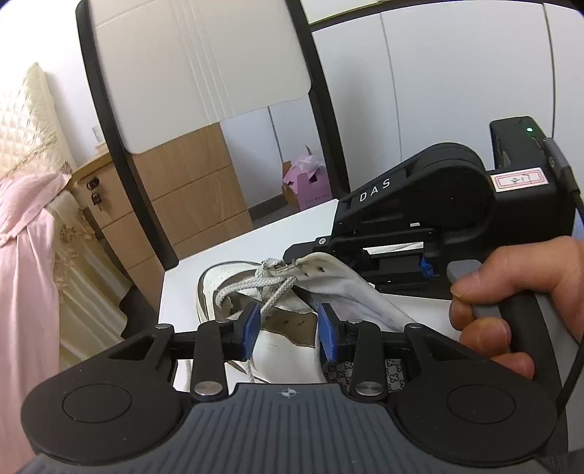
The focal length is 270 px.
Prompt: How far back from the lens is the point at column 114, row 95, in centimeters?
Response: I'd estimate 29.2 centimeters.

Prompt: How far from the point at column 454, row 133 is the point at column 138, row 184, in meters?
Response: It's about 0.559 meters.

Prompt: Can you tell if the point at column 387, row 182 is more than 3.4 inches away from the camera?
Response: Yes.

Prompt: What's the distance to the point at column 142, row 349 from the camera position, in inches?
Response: I'd estimate 3.2 inches.

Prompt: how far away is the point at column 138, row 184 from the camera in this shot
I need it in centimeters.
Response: Somewhere near 35.7 centimeters.

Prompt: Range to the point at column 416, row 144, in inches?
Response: Roughly 20.9 inches from the viewpoint.

